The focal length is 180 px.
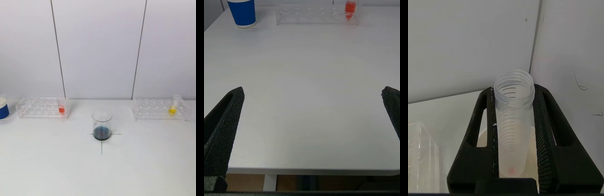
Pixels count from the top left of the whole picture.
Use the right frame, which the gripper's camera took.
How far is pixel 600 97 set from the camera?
185 millimetres

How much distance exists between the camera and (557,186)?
6.7cm

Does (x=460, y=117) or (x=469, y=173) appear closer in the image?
(x=469, y=173)

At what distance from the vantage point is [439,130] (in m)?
0.29

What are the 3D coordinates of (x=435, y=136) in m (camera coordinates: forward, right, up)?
(0.279, -0.113, -0.062)

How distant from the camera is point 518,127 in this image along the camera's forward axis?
0.13 m

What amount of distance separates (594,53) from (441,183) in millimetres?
243

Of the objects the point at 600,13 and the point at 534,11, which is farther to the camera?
the point at 534,11

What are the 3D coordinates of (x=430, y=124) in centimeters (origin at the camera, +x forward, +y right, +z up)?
(29.3, -12.7, -4.4)

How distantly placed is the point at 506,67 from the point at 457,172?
0.28m

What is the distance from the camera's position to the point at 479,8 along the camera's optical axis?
0.799 feet

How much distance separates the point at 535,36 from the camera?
0.30 meters

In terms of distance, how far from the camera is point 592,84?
0.19m

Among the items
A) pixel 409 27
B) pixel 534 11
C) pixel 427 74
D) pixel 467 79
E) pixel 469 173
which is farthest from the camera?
pixel 467 79

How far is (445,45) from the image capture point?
26.9 cm

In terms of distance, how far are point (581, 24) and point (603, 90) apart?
0.07 meters

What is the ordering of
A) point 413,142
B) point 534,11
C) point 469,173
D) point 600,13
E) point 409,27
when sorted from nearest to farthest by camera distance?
1. point 469,173
2. point 600,13
3. point 413,142
4. point 409,27
5. point 534,11

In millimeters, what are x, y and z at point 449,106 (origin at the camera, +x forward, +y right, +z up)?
(320, -103, -15)

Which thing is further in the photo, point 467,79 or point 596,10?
point 467,79

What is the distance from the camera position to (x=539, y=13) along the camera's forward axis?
273 millimetres

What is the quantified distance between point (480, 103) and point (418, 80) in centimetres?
23.0

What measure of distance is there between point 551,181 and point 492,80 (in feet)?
0.95

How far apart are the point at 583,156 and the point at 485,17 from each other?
0.24 meters
